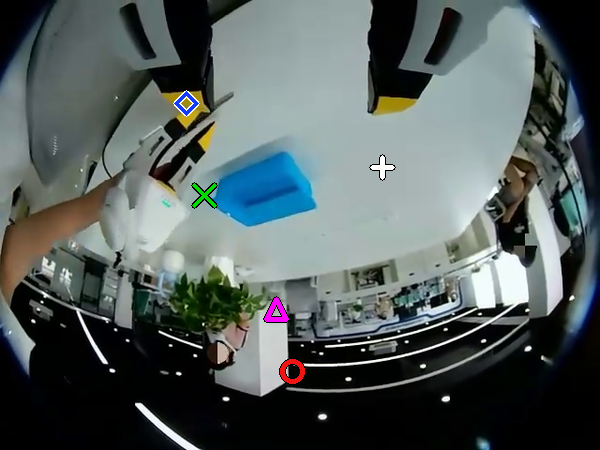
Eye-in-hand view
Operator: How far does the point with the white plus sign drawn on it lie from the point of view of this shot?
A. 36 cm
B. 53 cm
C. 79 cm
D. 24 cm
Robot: A.
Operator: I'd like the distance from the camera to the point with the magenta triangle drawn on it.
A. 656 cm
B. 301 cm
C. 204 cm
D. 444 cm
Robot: B.
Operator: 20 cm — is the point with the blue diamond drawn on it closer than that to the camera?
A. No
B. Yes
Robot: B.
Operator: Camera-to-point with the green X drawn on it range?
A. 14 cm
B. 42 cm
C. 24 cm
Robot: B.
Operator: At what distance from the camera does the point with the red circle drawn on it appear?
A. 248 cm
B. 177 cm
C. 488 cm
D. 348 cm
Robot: D.
